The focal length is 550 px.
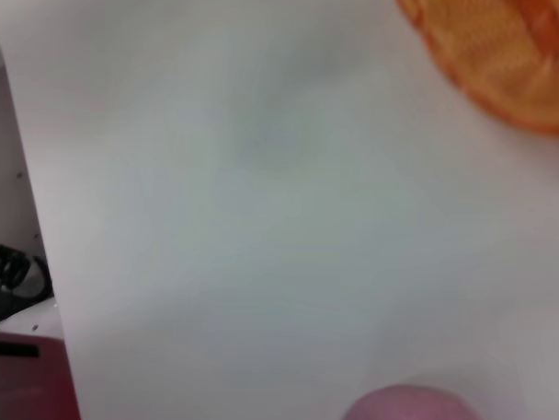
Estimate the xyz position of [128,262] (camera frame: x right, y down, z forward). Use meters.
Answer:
(-0.087, 0.030, 0.322)

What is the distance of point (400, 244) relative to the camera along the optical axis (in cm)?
28.3

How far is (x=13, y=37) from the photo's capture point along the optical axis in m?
0.40

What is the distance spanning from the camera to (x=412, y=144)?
0.30 meters

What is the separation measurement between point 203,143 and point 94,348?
13.1 cm

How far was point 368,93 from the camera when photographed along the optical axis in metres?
0.31

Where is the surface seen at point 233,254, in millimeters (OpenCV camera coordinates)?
(-26, 25, 306)

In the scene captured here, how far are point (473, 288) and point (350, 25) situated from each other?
165 millimetres

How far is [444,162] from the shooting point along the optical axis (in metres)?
0.29

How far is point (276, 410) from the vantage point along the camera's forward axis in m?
0.28

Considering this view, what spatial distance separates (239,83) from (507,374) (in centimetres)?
21.4

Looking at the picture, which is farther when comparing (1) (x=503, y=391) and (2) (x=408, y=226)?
(2) (x=408, y=226)

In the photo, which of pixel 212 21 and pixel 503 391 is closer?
pixel 503 391

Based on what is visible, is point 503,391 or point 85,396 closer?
point 503,391

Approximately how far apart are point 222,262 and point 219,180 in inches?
1.89

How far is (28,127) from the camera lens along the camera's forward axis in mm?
371

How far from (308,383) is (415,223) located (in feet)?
0.32

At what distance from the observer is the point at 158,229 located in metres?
0.32

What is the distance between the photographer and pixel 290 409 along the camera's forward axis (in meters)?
0.28

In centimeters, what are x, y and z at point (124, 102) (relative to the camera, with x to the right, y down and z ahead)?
(-9.8, -6.8, 35.6)

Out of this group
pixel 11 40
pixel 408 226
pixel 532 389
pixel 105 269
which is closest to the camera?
pixel 532 389

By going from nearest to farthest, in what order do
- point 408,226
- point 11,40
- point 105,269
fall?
1. point 408,226
2. point 105,269
3. point 11,40

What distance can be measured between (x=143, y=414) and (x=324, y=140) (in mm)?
175
